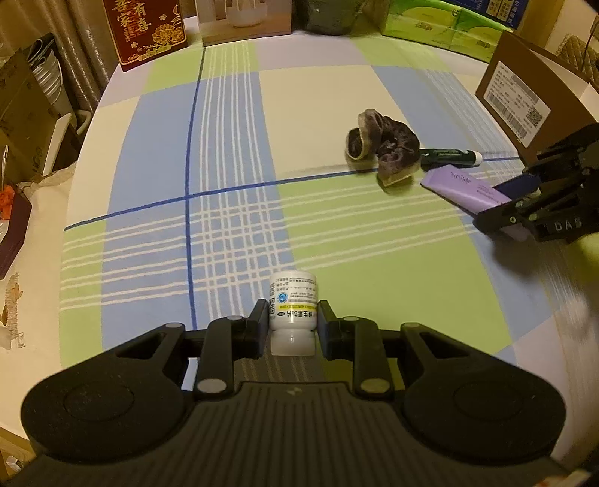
<question>is the small white pill bottle located at x=293, y=306 nearer to camera compared to the white cap located at x=478, y=159</question>
<answer>yes</answer>
<question>Checking: how far is the dark purple scrunchie located at x=381, y=144 from my camera right now (inches)? Reply in plain English.</question>
<answer>From where the picture was taken, the dark purple scrunchie located at x=381, y=144 is about 8.1 in away.</answer>
<question>which of the spot at pixel x=452, y=378 and the red box located at x=146, y=29 does the camera see from farther away
Reply in plain English.</question>
<answer>Comparing the red box located at x=146, y=29 and the spot at pixel x=452, y=378, the more distant object is the red box located at x=146, y=29.</answer>
<question>When you look at this picture and think about how far things are from the camera, which would you say is nearer, the spot at pixel x=259, y=192 or the picture box located at x=243, y=18? Reply in plain English.</question>
<answer>Measured from the camera, the closer of the spot at pixel x=259, y=192 and the picture box located at x=243, y=18 is the spot at pixel x=259, y=192.</answer>
<question>What's the range from the camera to the spot at pixel x=93, y=308 (inches)? Reply in plain English.</question>
<answer>From where the picture was taken, the spot at pixel x=93, y=308 is about 6.5 in away.</answer>
<question>how far between the spot at pixel x=247, y=251 and the picture box located at x=243, y=18
Report lengths in inches. Reply in plain English.</question>
<answer>The straight-line distance between the spot at pixel x=247, y=251 and the picture box located at x=243, y=18 is 13.2 in.</answer>
<question>The spot at pixel x=247, y=251 or the spot at pixel x=506, y=76, which one's closer? Reply in plain English.</question>
<answer>Looking at the spot at pixel x=506, y=76 and the spot at pixel x=247, y=251, the camera sits closer to the spot at pixel x=247, y=251.</answer>
